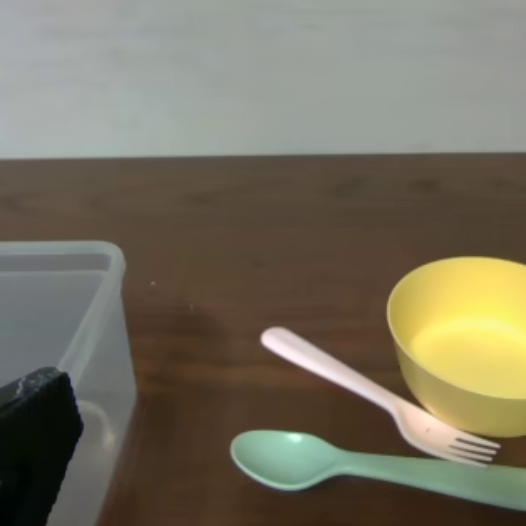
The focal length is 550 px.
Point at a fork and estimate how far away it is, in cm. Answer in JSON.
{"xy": [446, 443], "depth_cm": 28.4}
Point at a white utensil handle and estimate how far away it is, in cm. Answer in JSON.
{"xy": [287, 344], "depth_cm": 35.0}
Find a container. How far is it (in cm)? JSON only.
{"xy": [498, 332], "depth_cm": 35.9}
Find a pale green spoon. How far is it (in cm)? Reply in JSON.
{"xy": [290, 459], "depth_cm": 27.3}
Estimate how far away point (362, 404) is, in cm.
31.2
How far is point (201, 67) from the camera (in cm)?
55.3
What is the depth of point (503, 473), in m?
0.266
